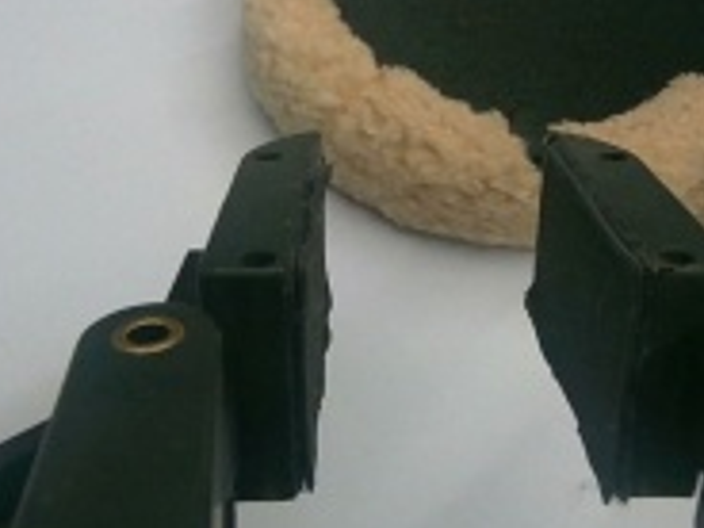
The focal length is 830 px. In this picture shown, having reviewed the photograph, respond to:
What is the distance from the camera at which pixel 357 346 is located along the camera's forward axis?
0.17m

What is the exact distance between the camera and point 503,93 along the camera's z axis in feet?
0.62

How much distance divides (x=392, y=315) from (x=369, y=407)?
23 mm

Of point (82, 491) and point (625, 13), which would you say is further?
point (625, 13)

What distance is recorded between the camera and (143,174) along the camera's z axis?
0.630ft

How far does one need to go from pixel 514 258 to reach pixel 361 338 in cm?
4.4

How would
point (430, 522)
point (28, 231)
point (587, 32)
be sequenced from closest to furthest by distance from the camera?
1. point (430, 522)
2. point (28, 231)
3. point (587, 32)

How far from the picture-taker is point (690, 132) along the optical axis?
0.610ft

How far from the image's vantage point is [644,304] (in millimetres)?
79

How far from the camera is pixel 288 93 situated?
0.19 meters

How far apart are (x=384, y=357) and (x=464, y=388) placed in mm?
18

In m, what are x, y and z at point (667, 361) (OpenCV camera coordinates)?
(0.031, 0.010, 0.081)

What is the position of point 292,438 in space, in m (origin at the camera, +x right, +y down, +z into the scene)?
(-0.006, 0.018, 0.086)

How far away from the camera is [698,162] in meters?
0.19

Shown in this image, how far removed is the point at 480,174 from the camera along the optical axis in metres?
0.18

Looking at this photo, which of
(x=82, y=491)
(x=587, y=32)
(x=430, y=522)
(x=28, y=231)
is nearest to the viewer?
(x=82, y=491)

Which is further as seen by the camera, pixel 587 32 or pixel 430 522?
pixel 587 32

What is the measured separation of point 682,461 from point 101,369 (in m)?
0.06

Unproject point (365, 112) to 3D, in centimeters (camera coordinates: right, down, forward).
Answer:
(0.3, -3.3, 18.1)

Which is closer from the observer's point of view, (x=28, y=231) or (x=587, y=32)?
(x=28, y=231)

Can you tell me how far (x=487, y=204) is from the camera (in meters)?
0.18

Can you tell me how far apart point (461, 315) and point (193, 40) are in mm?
105

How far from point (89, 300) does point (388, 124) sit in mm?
72
